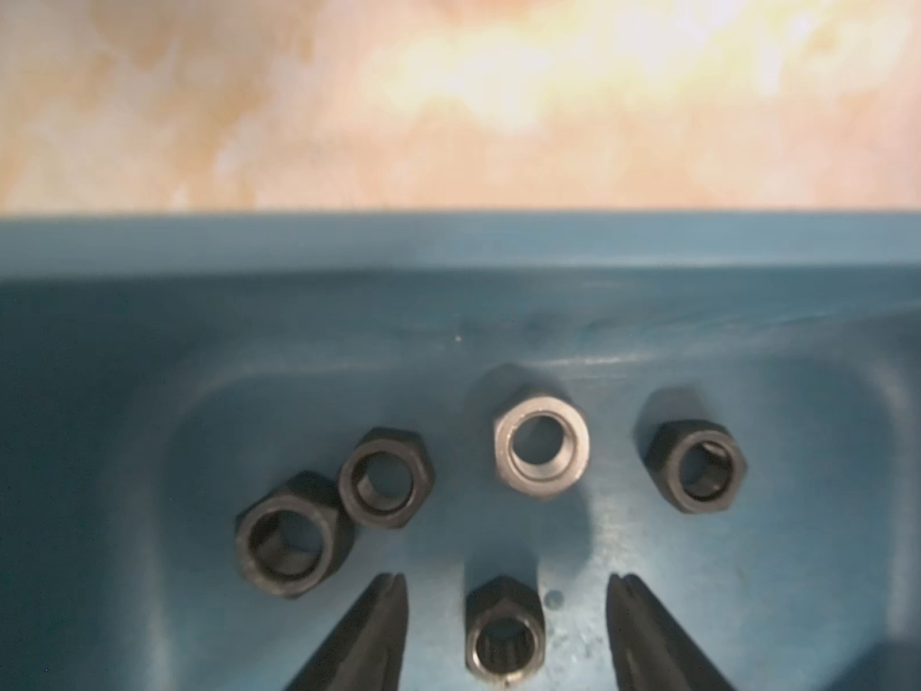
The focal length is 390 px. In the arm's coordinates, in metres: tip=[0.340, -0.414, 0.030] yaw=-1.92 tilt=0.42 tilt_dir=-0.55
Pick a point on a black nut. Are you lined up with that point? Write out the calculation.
Black nut: at (504, 631)
Where the gripper would land: (492, 562)
Error right in the image ≈ 0.003 m
Error up in the image ≈ -0.016 m
Image right, in the arm's axes = (cos(yaw), sin(yaw)) = (cos(-1.92), sin(-1.92)) = (-0.342, -0.940)
Image up, in the arm's axes = (-sin(yaw), cos(yaw)) = (0.940, -0.342)
Move = error right × image right + error up × image up = 0.003 × (-0.342, -0.940) + (-0.016) × (0.940, -0.342) = (-0.016, 0.003) m
Target = tip + move = (0.340, -0.414) + (-0.016, 0.003) = (0.324, -0.411) m
Distance to move = √((-0.016)² + 0.003²) = 0.016 m
Lined up (within 0.02 m)? 0.016 < 0.02, so yes
